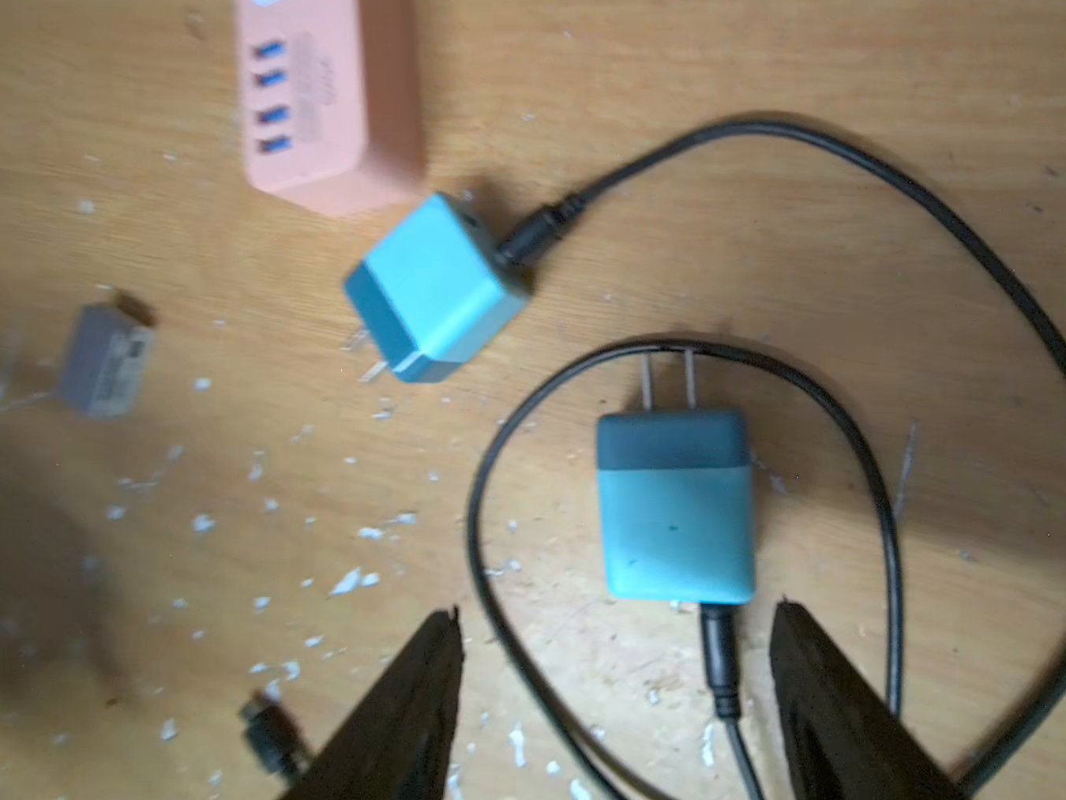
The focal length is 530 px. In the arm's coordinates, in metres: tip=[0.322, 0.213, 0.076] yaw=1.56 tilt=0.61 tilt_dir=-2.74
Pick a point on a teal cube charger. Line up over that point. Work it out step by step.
Teal cube charger: at (674, 459)
Where the gripper would land: (648, 563)
Error right in the image ~ 0.007 m
Error up in the image ~ 0.025 m
Image right, in the arm's axes = (cos(yaw), sin(yaw)) = (cos(1.56), sin(1.56)) = (0.011, 1.000)
Image up, in the arm's axes = (-sin(yaw), cos(yaw)) = (-1.000, 0.011)
Move = error right * image right + error up * image up = 0.007 * (0.011, 1.000) + 0.025 * (-1.000, 0.011) = (-0.025, 0.007) m
Goal = tip + move = (0.322, 0.213) + (-0.025, 0.007) = (0.297, 0.220) m
Length of the move = sqrt((-0.025)**2 + 0.007**2) = 0.026 m
Lined up before moving (within 0.02 m)? 0.026 >= 0.02, so no
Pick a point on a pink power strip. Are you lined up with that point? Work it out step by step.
Pink power strip: at (327, 67)
Where the gripper would land: (648, 563)
Error right in the image ~ -0.104 m
Error up in the image ~ 0.136 m
Image right, in the arm's axes = (cos(yaw), sin(yaw)) = (cos(1.56), sin(1.56)) = (0.011, 1.000)
Image up, in the arm's axes = (-sin(yaw), cos(yaw)) = (-1.000, 0.011)
Move = error right * image right + error up * image up = -0.104 * (0.011, 1.000) + 0.136 * (-1.000, 0.011) = (-0.137, -0.103) m
Goal = tip + move = (0.322, 0.213) + (-0.137, -0.103) = (0.185, 0.110) m
Length of the move = sqrt((-0.137)**2 + (-0.103)**2) = 0.171 m
Lined up (within 0.02 m)? 0.171 >= 0.02, so no
